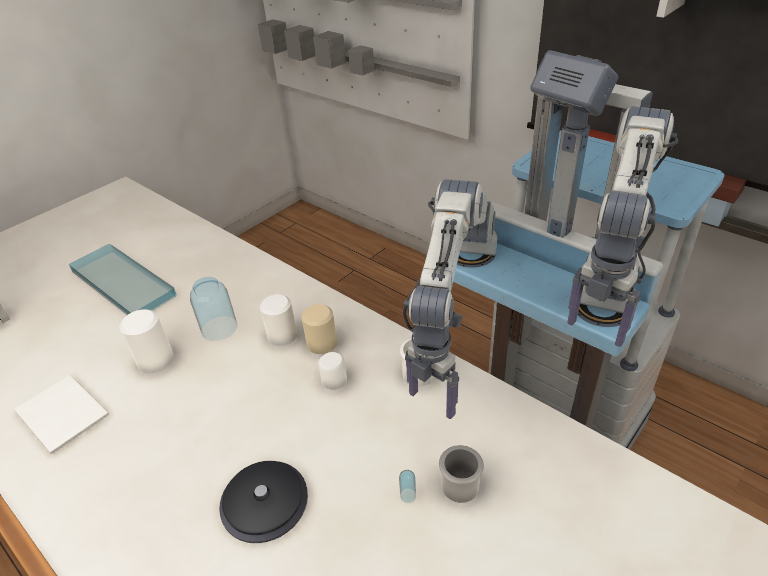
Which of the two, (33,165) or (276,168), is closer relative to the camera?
(33,165)

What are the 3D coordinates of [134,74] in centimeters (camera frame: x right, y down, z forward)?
(-116.7, -99.9, 270.7)

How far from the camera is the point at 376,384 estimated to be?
61.93 inches

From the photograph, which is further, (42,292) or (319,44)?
(319,44)

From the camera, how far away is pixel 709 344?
7.867ft

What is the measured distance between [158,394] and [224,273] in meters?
0.538

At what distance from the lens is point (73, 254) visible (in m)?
2.143

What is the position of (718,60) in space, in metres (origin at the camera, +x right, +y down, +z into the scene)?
(1.036, -0.705, 1.792)

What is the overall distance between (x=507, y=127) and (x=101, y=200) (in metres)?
1.759

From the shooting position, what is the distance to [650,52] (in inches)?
75.14

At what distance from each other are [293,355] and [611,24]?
151.5 centimetres

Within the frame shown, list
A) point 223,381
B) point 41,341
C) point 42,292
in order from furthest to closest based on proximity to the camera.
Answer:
point 42,292
point 41,341
point 223,381

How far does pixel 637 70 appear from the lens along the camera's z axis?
1.965 metres

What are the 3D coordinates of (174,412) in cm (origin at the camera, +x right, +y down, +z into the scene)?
(-55.7, 33.1, 153.8)

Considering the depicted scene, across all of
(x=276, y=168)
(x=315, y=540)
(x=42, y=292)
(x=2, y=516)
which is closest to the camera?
(x=315, y=540)

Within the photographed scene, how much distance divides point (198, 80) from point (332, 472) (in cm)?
234.3

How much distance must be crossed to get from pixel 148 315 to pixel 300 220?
2109 mm

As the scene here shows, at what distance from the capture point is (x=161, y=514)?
131.2 centimetres

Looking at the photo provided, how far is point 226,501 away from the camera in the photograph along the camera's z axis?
129.8cm

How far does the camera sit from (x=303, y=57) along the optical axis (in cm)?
279.1

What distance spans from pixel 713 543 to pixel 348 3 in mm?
2483

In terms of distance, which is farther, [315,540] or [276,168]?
[276,168]

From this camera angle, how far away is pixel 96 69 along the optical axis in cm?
257.1
